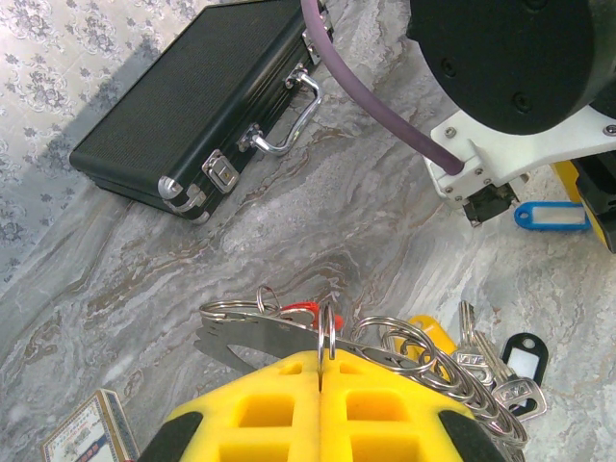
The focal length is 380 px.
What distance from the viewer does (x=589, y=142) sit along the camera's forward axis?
5.68 inches

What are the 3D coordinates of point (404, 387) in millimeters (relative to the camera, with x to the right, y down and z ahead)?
(18, 30, 71)

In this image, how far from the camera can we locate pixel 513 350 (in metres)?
0.22

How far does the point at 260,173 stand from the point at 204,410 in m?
0.34

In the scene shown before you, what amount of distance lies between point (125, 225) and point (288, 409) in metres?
0.42

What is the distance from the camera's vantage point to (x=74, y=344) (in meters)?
0.36

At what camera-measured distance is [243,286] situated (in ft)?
1.06

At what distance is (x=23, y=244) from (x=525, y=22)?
597 millimetres

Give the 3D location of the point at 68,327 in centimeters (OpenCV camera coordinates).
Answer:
(-24.5, 9.7, 37.5)

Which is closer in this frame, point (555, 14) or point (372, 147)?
point (555, 14)

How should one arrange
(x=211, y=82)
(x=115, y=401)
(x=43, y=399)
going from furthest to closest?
(x=211, y=82)
(x=43, y=399)
(x=115, y=401)

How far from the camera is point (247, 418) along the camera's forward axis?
72mm

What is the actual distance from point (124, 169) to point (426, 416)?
1.257 ft

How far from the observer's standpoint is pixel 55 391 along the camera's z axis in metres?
0.34

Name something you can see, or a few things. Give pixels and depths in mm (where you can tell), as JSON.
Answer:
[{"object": "marble table", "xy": [385, 221], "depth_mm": 304}, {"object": "keyring", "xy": [328, 327]}, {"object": "small card", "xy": [82, 433], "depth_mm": 280}, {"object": "black case", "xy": [192, 115], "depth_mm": 378}]

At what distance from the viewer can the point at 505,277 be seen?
0.807ft

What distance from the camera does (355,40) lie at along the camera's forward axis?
46.0 cm

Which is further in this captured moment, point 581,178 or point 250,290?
point 250,290
